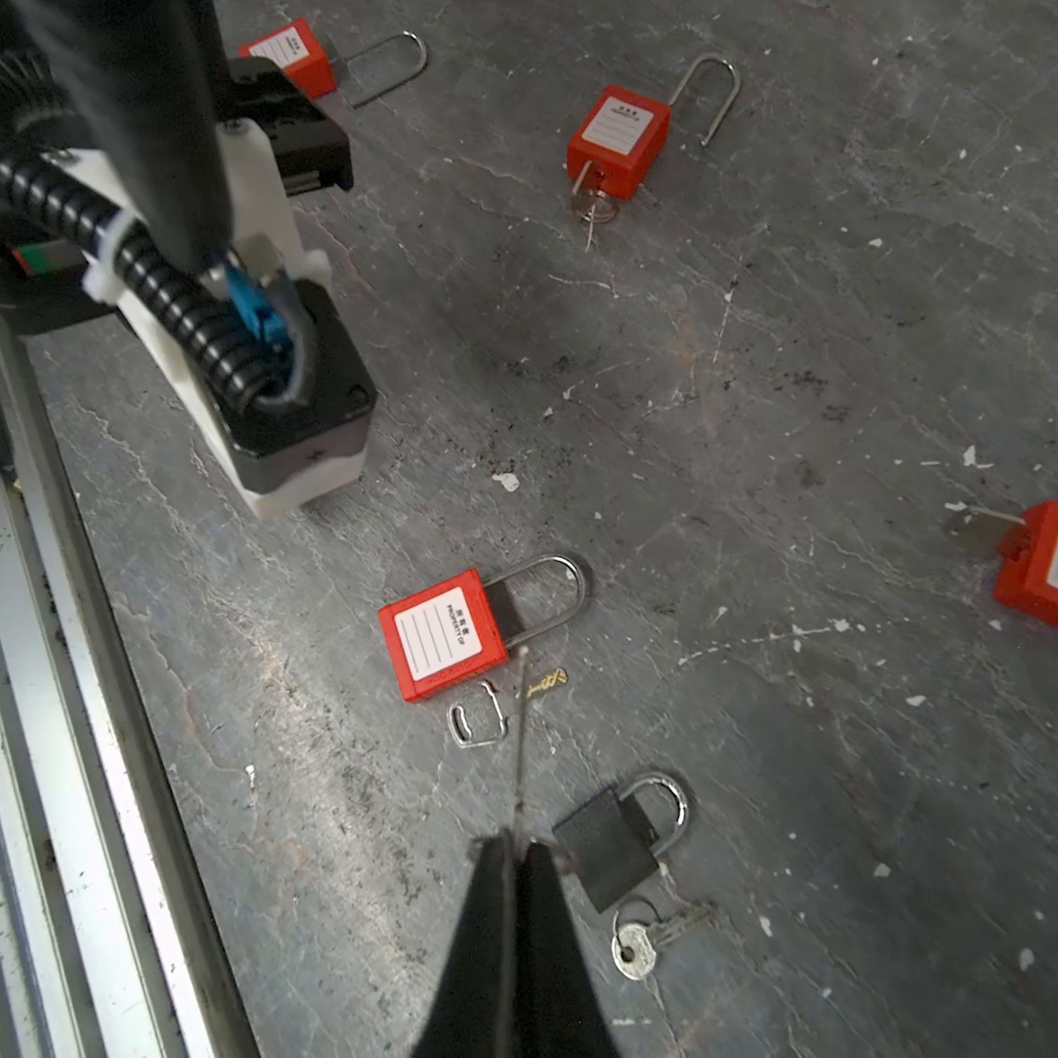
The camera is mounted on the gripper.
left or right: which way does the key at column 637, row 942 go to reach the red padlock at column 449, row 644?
left

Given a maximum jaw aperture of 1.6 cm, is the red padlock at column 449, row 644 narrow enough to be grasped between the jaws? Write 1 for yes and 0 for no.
0

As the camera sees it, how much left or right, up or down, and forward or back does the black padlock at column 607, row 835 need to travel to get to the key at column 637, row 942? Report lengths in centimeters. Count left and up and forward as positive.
(-1.1, -3.6, -0.3)

